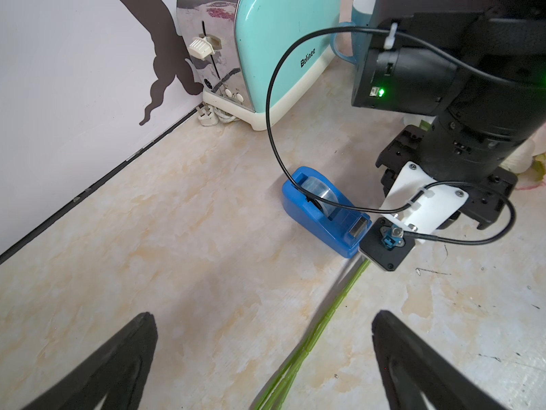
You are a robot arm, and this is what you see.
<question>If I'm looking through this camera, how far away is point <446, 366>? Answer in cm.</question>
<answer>Somewhere near 7.1 centimeters.</answer>
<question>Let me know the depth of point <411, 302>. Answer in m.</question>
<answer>The camera is 0.269 meters from point <411, 302>.</answer>
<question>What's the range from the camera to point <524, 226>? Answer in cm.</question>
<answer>Its depth is about 28.3 centimeters.</answer>
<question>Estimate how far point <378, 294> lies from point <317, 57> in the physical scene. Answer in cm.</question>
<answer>Just about 37.6 centimeters.</answer>
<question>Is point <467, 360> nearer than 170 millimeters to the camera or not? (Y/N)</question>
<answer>N</answer>
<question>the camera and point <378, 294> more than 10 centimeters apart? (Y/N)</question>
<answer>Y</answer>
